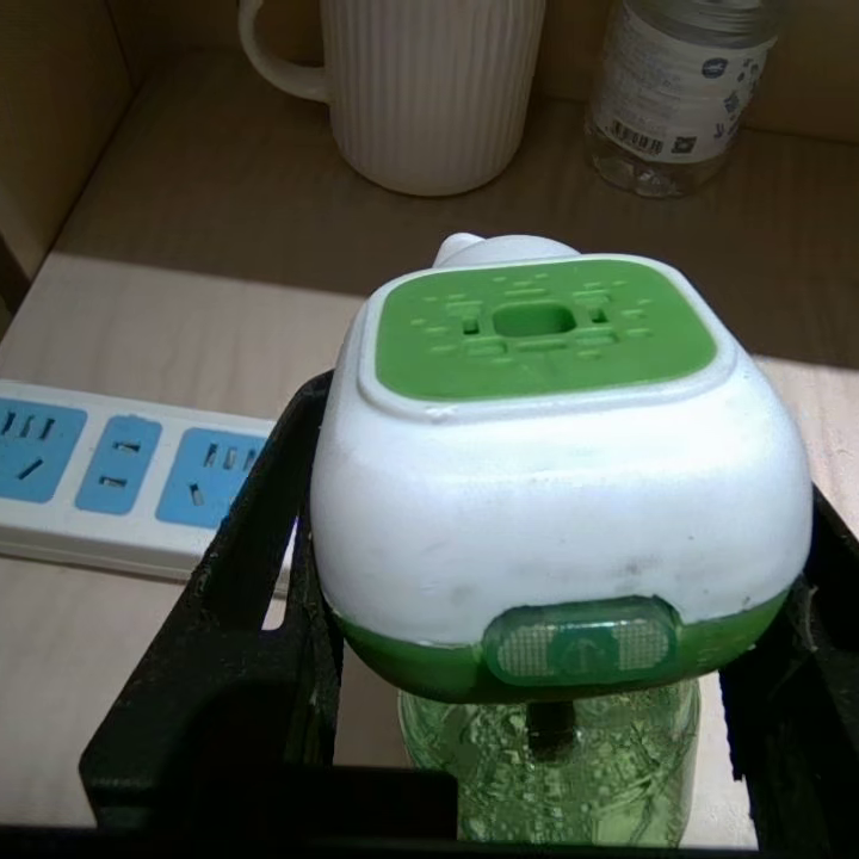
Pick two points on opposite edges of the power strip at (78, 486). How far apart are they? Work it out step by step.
Actual size ≈ 6.2 cm
Endpoints: (68, 564), (92, 394)
Apparent size = √((92 − 68)² + (564 − 394)²) = 172 px
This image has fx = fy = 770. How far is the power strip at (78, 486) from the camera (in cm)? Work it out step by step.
Distance = focal length × actual size ÷ apparent size = 770 × 6.2 ÷ 172 = 27.8 cm
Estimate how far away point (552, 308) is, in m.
0.08
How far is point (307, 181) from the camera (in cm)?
37.7
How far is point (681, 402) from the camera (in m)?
0.07
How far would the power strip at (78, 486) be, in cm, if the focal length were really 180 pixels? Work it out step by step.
Distance = focal length × actual size ÷ apparent size = 180 × 6.2 ÷ 172 = 6.5 cm
